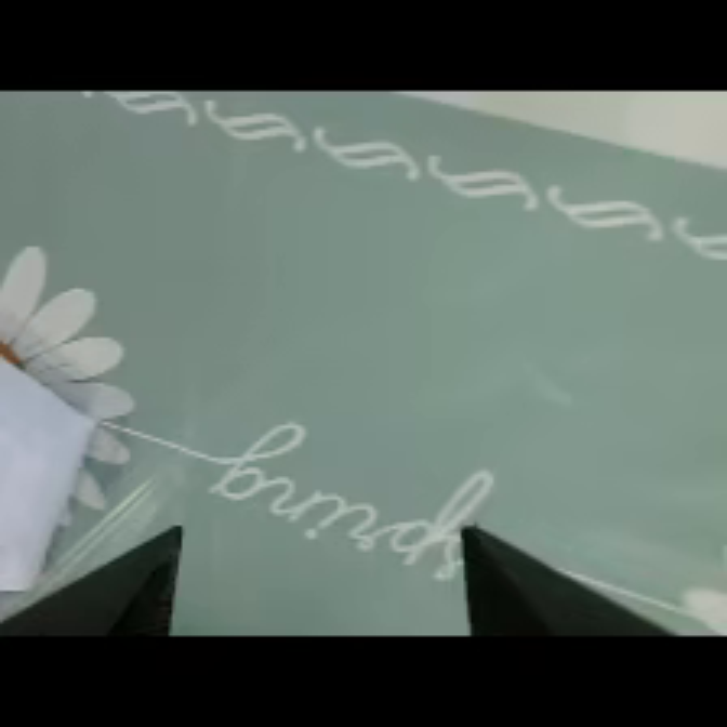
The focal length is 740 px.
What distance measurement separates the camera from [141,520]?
0.298 metres

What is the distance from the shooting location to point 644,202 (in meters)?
0.217

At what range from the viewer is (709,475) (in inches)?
9.26

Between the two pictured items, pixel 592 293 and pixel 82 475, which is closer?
pixel 592 293

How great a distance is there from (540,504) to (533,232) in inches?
3.57

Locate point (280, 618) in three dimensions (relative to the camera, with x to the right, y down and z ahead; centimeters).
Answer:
(-1.4, 8.5, 29.7)

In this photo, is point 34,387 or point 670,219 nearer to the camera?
point 670,219

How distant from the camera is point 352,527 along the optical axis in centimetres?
27.4

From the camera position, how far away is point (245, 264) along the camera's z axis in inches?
9.93

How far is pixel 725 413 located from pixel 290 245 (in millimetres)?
146

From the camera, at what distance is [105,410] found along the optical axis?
0.286 metres

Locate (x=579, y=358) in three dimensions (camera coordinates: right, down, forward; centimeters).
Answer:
(8.3, -1.4, 23.5)

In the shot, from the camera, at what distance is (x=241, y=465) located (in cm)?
27.7

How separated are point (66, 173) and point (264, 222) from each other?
7.2 cm

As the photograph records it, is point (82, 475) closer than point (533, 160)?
No

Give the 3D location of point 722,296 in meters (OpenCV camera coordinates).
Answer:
(0.119, -0.031, 0.219)

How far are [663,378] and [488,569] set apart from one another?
9.9cm

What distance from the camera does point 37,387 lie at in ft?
0.926

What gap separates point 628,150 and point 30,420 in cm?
22.1

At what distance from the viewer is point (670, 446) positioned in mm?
236

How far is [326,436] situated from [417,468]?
0.034 m
